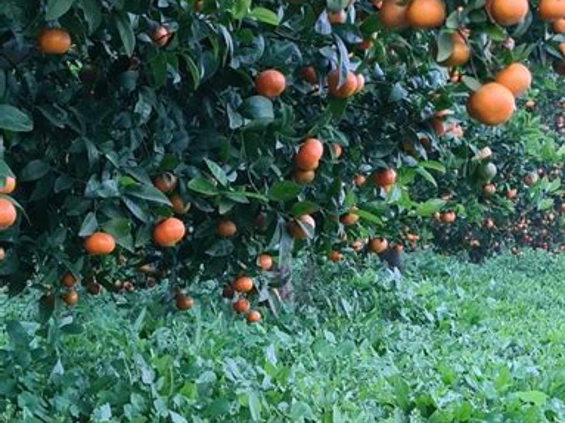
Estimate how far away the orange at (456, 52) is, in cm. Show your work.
Opposite edges: (463, 32), (451, 67)
Real size ≈ 5.9 cm
Apparent size = sqrt((463 - 451)^2 + (67 - 32)^2) = 37 px
Focal length ≈ 850 px
Distance from the camera = focal length * real size / apparent size = 850 * 5.9 / 37 = 135.5 cm
